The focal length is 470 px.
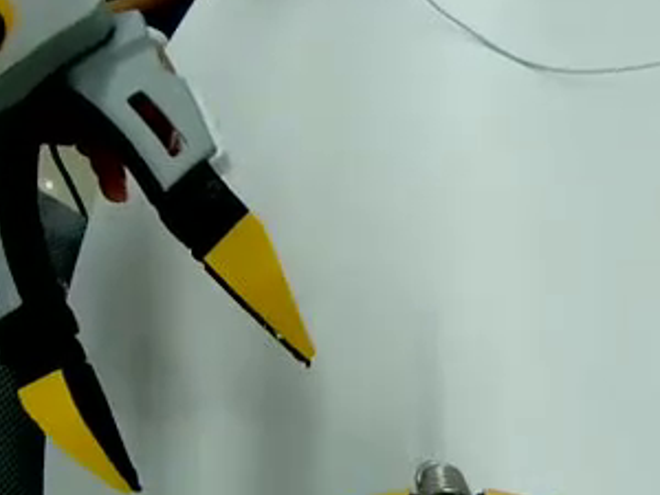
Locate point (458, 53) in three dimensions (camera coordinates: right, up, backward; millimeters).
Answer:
(82, 135, -292)

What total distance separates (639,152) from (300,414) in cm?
25.1

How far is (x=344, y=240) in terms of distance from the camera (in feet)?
0.796

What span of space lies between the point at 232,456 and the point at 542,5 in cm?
37.8

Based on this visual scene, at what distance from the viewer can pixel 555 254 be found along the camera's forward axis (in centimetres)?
22.1

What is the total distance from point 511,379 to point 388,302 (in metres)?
0.070

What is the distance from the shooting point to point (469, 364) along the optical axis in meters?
0.206

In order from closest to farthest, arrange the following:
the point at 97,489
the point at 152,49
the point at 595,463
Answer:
the point at 152,49
the point at 595,463
the point at 97,489

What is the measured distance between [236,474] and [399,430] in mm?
82

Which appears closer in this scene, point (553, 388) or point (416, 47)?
point (553, 388)

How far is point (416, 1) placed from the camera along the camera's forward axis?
12.76 inches

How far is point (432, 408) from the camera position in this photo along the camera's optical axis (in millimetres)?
200

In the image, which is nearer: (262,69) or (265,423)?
(265,423)

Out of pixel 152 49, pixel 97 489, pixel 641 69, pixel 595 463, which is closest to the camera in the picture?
pixel 152 49

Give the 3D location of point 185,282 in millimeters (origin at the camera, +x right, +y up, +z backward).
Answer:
(-80, -18, -248)

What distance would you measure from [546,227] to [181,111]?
0.189 m

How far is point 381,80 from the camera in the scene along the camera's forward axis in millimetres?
289

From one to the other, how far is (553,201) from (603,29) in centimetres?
18.2

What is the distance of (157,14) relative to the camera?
0.716 metres

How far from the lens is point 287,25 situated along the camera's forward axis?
0.329m

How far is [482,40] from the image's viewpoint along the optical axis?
0.295m

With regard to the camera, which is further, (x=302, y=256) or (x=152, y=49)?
(x=302, y=256)

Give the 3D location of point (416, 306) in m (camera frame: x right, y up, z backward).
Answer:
(0.042, -0.029, -0.221)
